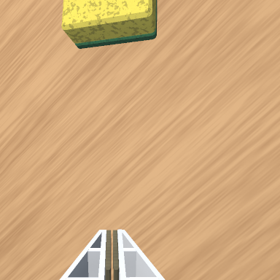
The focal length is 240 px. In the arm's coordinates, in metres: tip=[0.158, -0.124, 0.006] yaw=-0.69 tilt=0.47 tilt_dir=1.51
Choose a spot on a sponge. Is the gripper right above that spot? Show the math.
Sponge: at (109, 6)
Going straight down, the gripper lands at: (127, 225)
Offset right in the picture ≈ -0.004 m
Offset up in the picture ≈ 0.125 m
Picture right, in the arm's axes = (cos(yaw), sin(yaw)) = (cos(-0.69), sin(-0.69)) = (0.771, -0.637)
Picture up, in the arm's axes = (-sin(yaw), cos(yaw)) = (0.637, 0.771)
Move = offset right * picture right + offset up * picture up = -0.004 * (0.771, -0.637) + 0.125 * (0.637, 0.771) = (0.077, 0.099) m
New position = tip + move = (0.158, -0.124) + (0.077, 0.099) = (0.235, -0.025) m
Length of the move = sqrt(0.077^2 + 0.099^2) = 0.125 m
Lined up (within 0.02 m)? 0.125 >= 0.02, so no
